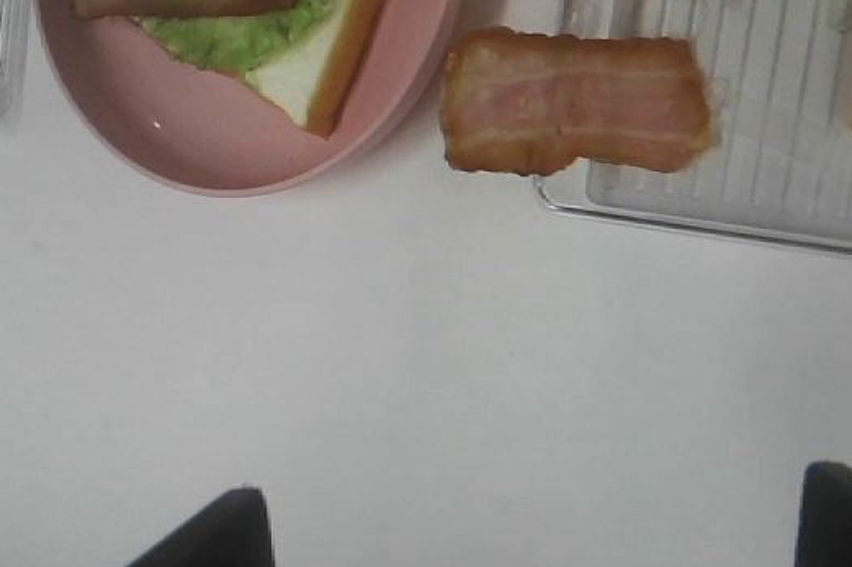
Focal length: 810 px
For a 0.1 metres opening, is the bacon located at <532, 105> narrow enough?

Yes

